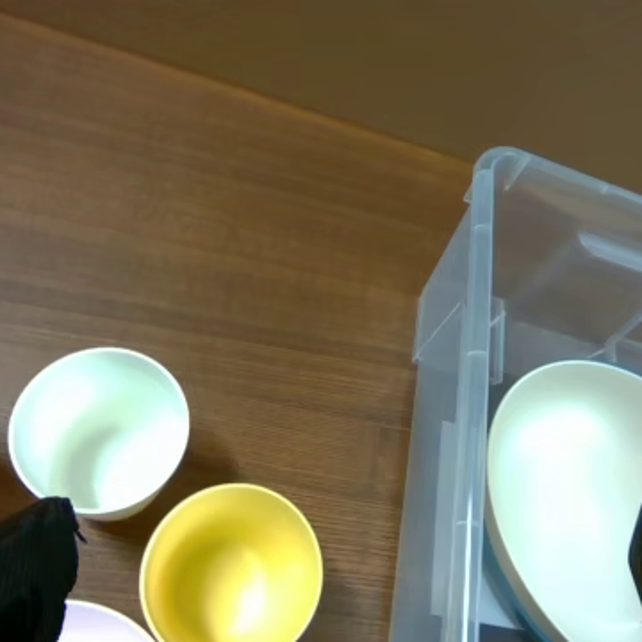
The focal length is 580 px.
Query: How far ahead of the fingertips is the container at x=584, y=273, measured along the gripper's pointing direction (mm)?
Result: 317
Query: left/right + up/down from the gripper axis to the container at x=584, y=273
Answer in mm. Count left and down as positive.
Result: (-161, 79)
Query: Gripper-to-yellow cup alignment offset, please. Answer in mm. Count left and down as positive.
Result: (69, 183)
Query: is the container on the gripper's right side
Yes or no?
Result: yes
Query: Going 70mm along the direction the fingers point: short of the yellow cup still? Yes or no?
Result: yes
